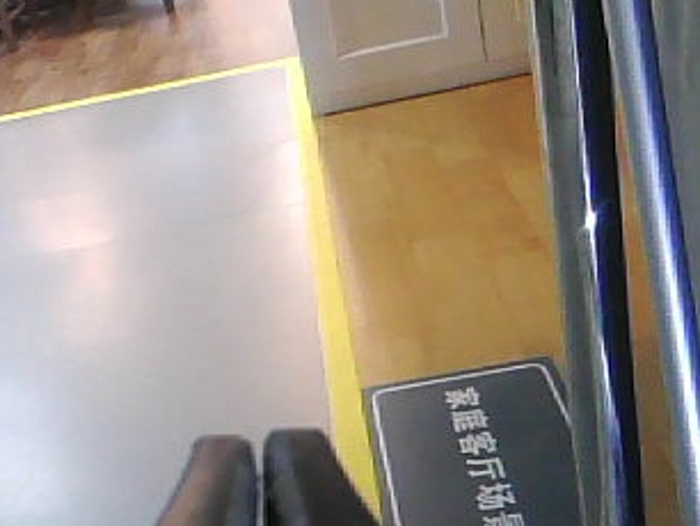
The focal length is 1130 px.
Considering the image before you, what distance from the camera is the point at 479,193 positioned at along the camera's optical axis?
219.3cm

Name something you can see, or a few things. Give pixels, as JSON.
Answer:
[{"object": "chrome pole", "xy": [579, 303]}]

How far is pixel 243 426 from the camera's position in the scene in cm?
142.4

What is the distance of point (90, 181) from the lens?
2722 mm

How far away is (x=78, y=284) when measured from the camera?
87.14 inches

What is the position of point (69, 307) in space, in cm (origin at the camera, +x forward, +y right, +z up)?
(214.6, -54.0, -8.7)

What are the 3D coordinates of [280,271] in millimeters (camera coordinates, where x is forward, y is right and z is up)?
(2086, -130, -15)

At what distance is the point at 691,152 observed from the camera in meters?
1.13

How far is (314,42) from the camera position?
2676 mm

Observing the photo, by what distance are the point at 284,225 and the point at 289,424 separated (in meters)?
0.88

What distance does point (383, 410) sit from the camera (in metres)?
1.57

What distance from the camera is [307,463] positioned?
4.50 inches

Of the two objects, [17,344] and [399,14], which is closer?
[17,344]

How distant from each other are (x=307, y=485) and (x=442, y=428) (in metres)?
1.48

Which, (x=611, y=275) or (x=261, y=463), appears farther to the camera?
(x=611, y=275)

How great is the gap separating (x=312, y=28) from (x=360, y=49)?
0.421 ft

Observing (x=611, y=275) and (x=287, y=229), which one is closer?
(x=611, y=275)

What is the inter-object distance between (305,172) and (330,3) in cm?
49.5
